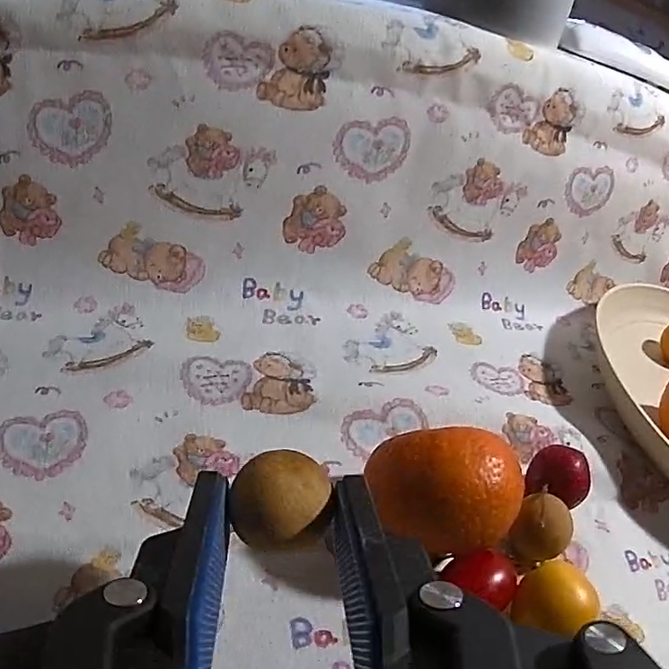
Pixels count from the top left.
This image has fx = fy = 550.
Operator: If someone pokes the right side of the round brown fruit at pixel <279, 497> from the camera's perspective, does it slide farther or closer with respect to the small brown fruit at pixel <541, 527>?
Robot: Farther
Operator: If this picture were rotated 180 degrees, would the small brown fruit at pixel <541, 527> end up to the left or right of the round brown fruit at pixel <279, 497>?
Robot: Left
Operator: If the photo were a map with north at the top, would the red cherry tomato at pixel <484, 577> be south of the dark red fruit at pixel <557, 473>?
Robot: Yes
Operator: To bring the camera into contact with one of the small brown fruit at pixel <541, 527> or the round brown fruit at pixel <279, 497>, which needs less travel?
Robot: The round brown fruit
